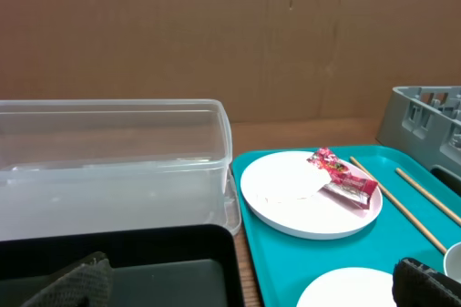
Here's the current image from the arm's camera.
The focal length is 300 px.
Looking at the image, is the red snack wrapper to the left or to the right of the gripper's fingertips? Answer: right
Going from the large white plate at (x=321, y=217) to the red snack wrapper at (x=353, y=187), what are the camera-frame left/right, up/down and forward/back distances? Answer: 1.7 inches to the right, 1.5 inches up, 0.2 inches forward
